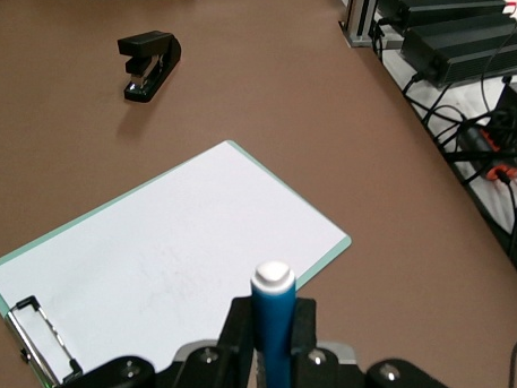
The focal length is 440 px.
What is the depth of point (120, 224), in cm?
47.4
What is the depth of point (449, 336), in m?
0.427
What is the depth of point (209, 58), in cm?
73.1
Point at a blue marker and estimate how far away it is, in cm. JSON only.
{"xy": [273, 279], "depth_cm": 13.8}
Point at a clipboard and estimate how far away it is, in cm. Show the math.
Location: (139, 278)
Edges: (20, 345), (301, 198)
Size in pixels = √((301 - 20)² + (345 - 198)²) = 317 px
True size ≈ 30.9 cm
Distance from the camera = focal length × true size / size in pixels = 440 × 30.9 / 317 = 42.9 cm
